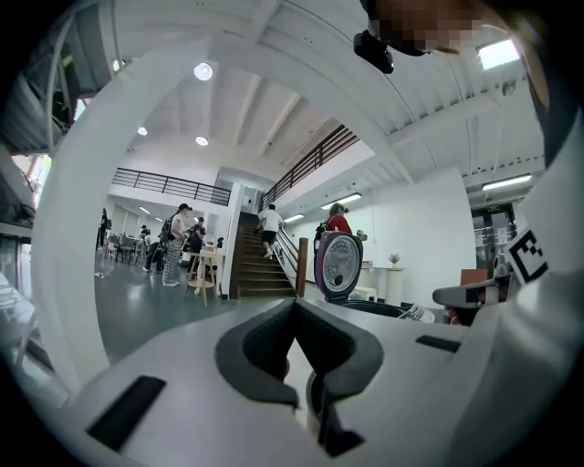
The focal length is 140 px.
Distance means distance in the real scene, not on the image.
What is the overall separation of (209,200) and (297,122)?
4436 mm

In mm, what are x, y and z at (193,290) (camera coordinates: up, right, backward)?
(-1052, -1783, -2080)

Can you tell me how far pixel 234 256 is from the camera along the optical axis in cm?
219.9

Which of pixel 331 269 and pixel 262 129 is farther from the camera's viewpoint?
pixel 262 129

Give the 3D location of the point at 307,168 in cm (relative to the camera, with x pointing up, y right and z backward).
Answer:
(169.9, 38.3, -343.4)

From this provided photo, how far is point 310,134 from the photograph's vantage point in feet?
15.062

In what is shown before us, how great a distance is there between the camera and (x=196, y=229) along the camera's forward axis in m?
3.454

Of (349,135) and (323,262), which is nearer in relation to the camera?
(323,262)

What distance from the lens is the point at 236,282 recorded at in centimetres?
216.7

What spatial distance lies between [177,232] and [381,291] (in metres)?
3.892

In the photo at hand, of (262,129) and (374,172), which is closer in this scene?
(374,172)

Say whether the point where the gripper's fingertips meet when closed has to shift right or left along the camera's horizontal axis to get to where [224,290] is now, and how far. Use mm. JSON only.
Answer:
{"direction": "left", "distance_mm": 1130}

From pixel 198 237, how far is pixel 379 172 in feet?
15.203

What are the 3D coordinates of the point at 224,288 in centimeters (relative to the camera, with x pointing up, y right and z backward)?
(-92.4, -110.8, -204.3)

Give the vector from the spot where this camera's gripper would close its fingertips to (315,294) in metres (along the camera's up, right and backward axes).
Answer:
(-1.354, 0.510, -2.856)

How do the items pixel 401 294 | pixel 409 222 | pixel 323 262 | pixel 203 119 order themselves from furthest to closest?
pixel 203 119 > pixel 409 222 > pixel 401 294 > pixel 323 262

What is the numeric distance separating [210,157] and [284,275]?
5.657m

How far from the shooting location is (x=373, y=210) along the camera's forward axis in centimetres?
288.2

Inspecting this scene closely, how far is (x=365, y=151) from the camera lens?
1.800m

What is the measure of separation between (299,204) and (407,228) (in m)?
2.746

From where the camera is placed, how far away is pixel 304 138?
496.4 centimetres

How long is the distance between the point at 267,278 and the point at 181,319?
195.0 centimetres

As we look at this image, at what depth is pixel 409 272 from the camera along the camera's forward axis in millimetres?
2023

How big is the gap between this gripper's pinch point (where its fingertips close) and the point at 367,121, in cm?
198.8

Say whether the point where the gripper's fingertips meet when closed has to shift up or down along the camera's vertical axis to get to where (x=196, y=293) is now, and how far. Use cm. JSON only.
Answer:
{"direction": "down", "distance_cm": 96.0}

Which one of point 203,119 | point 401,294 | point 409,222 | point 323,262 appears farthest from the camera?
point 203,119

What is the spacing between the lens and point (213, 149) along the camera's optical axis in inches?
197.03
